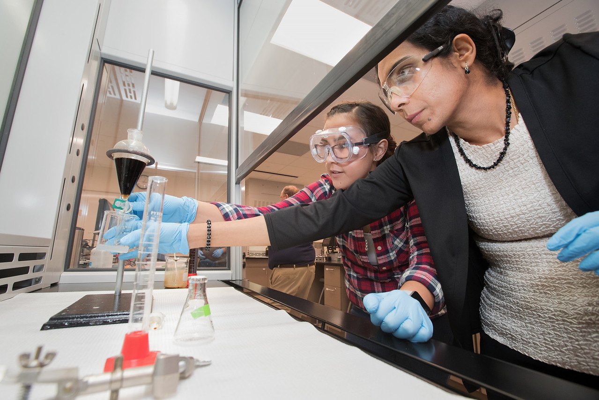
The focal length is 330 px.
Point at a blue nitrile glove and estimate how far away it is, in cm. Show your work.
Location: (165, 240)
Edges: (120, 243), (186, 236)
Size in pixels = sqrt((186 - 120)^2 + (243 - 236)^2) = 66 px
Actual size ≈ 15.5 cm
Distance from the camera = focal length * actual size / size in pixels = 330 * 15.5 / 66 = 77.5 cm
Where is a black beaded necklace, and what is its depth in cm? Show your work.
Location: (504, 138)
Edges: (472, 167), (509, 87)
Size in pixels = sqrt((509 - 472)^2 + (167 - 87)^2) = 88 px
Actual size ≈ 19.2 cm
Distance from the camera = focal length * actual size / size in pixels = 330 * 19.2 / 88 = 72.0 cm
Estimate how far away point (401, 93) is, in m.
0.76
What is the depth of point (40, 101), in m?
1.14
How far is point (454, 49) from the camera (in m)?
0.75
